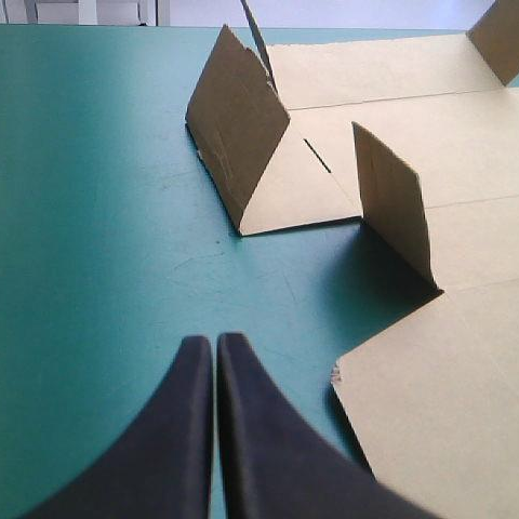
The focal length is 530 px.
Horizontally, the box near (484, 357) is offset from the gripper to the right.
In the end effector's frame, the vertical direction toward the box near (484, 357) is down.
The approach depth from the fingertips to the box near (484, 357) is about 0.174 meters.
